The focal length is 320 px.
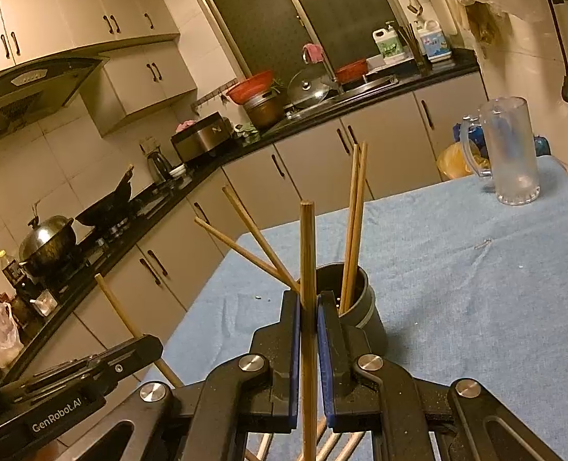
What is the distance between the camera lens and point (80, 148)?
146.6 cm

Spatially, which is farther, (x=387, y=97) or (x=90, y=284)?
(x=387, y=97)

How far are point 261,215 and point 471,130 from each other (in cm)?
127.0

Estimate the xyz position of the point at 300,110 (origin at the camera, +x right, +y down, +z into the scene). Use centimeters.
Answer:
(9.5, -74.0, 186.2)

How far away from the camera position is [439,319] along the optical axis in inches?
12.12

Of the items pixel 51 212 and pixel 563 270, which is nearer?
pixel 563 270

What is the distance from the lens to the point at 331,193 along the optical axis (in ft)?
5.318

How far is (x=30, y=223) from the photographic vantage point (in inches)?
39.74

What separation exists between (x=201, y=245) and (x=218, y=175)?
0.433 meters

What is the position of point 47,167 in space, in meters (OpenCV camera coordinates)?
(-1.220, -0.303, 1.273)

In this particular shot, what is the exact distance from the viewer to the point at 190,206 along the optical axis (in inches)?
57.35

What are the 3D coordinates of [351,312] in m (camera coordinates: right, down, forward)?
(0.056, 0.070, 0.257)

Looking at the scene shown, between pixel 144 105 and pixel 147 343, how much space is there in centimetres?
175.9

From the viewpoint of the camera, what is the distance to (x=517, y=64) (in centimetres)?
63.6

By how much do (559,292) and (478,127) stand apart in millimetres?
700

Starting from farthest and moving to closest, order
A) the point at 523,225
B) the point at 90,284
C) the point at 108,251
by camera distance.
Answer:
the point at 108,251
the point at 90,284
the point at 523,225

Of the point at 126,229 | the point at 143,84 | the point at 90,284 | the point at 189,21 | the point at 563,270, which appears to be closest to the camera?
the point at 563,270

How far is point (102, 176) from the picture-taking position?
158.1 centimetres

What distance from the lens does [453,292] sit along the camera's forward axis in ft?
1.076

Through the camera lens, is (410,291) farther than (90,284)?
No

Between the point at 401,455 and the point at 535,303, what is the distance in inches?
12.33

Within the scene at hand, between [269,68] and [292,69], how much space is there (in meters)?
0.162

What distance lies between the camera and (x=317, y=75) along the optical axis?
6.028 feet
